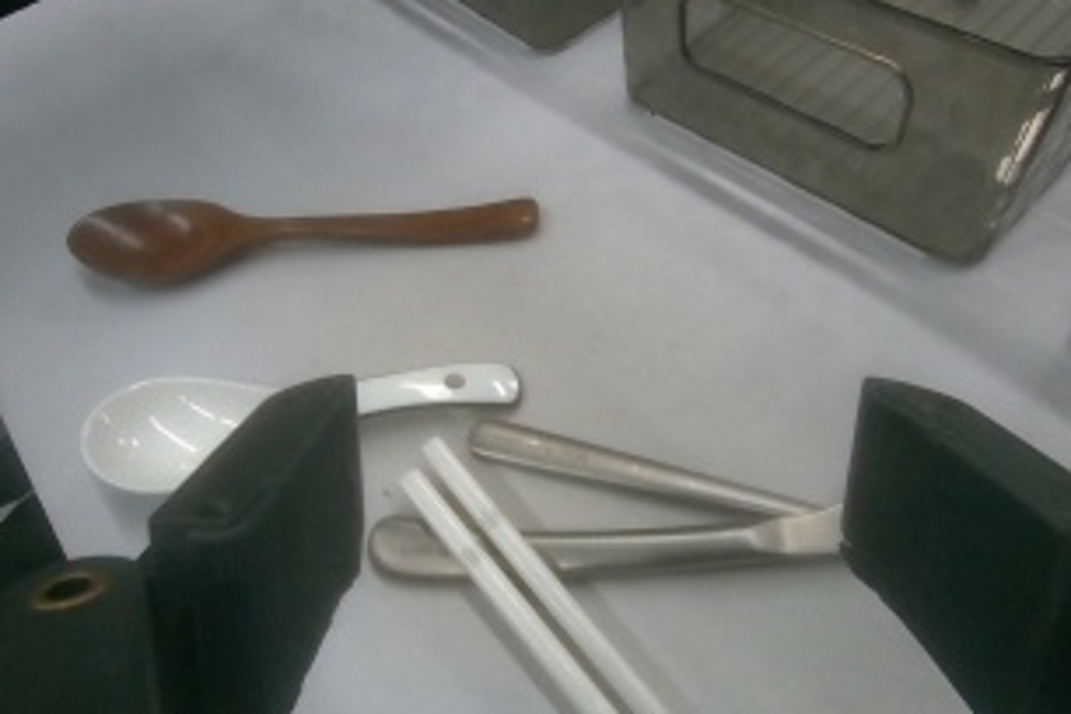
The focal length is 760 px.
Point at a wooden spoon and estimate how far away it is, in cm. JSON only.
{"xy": [162, 239], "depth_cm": 28.5}
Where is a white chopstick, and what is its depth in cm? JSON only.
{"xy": [582, 635], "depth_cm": 19.4}
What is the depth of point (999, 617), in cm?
7.4
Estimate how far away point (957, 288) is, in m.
0.239
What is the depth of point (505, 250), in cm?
27.7
